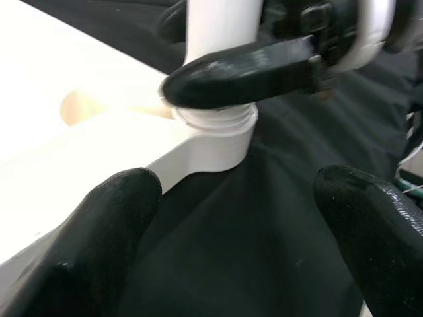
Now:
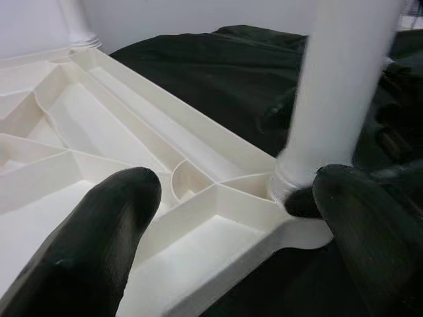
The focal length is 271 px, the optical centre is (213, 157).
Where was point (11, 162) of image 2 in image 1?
out of view
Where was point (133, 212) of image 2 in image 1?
on the gripper
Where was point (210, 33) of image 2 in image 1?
out of view
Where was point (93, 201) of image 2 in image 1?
on the gripper
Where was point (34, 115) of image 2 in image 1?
out of view
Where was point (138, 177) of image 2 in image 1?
on the gripper
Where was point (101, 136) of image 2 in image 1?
out of view
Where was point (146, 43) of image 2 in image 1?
out of view
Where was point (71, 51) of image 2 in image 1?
out of view
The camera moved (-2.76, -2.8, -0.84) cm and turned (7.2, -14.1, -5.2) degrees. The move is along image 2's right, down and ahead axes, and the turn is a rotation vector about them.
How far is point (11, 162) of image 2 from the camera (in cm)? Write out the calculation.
Same point in image 1: out of view, so can't triangulate
Depth ≈ 22.1 cm
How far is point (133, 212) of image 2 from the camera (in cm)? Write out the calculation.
Same point in image 1: it moves with the camera, so can't triangulate
Depth ≈ 7.6 cm
